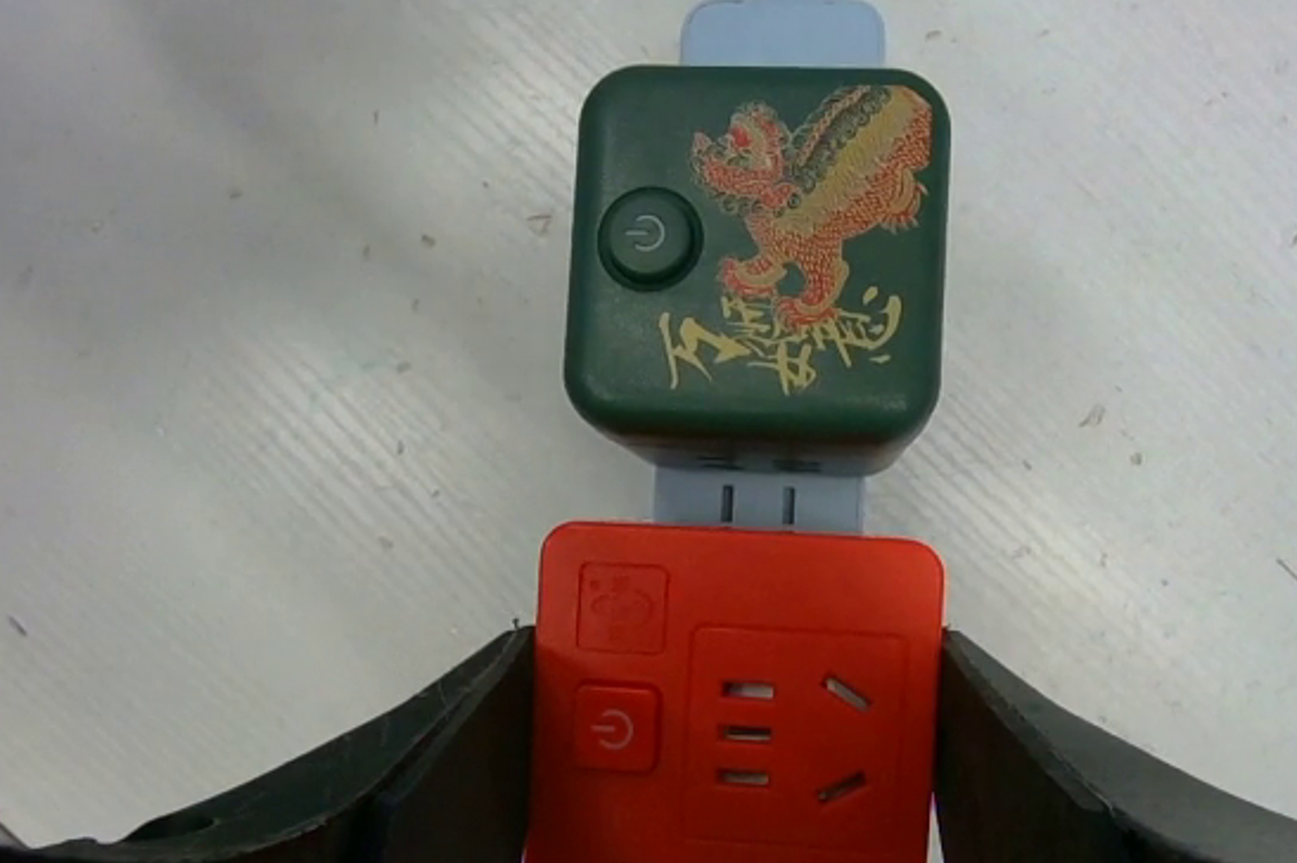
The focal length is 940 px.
Sorting by position in the frame with the highest in the image listed first, which of the red cube socket adapter near 736,691 or the dark green cube adapter near 757,259 comes first?
Answer:
the dark green cube adapter
Suppose the image is a map with north at the top. Is the dark green cube adapter near 757,259 north of the red cube socket adapter near 736,691?
Answer:
yes
